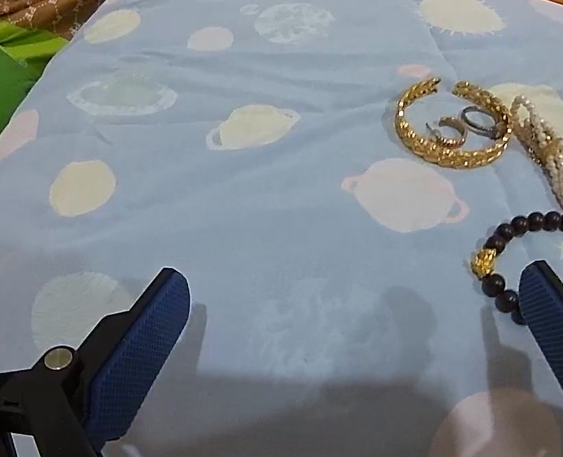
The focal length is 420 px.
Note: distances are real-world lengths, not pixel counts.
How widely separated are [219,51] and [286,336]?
6.84 inches

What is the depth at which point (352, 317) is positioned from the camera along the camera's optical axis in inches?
5.69

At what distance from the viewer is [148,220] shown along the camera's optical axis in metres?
0.174

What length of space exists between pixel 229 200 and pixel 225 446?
98 millimetres

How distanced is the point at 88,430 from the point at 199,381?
0.071 metres

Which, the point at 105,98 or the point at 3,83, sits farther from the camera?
the point at 3,83

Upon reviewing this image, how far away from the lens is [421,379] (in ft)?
0.426

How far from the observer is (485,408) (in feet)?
0.394

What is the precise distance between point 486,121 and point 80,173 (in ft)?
0.674

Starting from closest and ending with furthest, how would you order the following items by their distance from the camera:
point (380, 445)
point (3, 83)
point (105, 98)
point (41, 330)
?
1. point (380, 445)
2. point (41, 330)
3. point (105, 98)
4. point (3, 83)

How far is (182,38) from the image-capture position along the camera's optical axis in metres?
0.248

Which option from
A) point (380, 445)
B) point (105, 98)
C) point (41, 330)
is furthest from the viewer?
point (105, 98)

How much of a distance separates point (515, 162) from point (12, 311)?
0.775ft

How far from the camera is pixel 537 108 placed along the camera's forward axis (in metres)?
0.190

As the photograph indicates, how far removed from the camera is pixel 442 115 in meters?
0.193

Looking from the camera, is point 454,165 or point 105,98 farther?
point 105,98

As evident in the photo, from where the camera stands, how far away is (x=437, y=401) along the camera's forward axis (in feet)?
0.410

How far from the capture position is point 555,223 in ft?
0.487

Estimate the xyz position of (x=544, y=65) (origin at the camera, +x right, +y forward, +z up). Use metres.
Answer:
(0.163, 0.209, 0.097)

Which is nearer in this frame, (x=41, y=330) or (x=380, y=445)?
(x=380, y=445)

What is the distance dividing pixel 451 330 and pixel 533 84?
0.160 m

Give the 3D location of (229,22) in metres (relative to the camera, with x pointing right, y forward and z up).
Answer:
(-0.038, 0.254, 0.134)

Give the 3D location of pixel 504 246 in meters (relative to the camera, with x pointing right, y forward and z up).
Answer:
(0.085, 0.147, -0.010)
